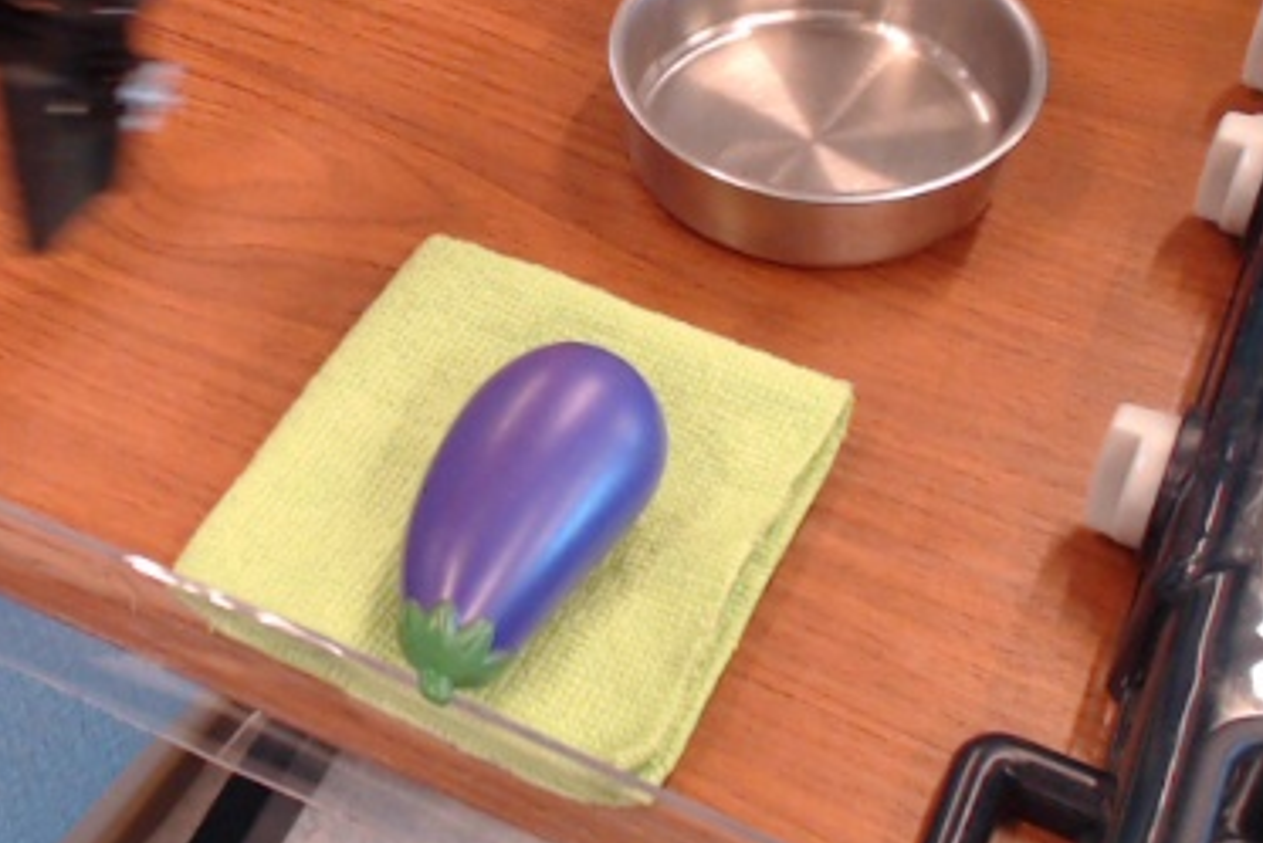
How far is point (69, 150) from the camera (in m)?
0.374
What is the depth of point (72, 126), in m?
0.371
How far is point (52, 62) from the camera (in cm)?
36.4
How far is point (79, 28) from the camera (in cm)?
36.5
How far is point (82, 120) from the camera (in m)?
0.374
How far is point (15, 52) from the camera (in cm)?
37.1
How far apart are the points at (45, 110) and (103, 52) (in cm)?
1.5
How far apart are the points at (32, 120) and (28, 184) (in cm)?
1.8
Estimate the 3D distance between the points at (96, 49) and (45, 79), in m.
0.012
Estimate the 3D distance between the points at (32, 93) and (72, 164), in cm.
1.7
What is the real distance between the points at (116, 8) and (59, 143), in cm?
3.2
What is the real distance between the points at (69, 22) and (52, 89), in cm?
1.3
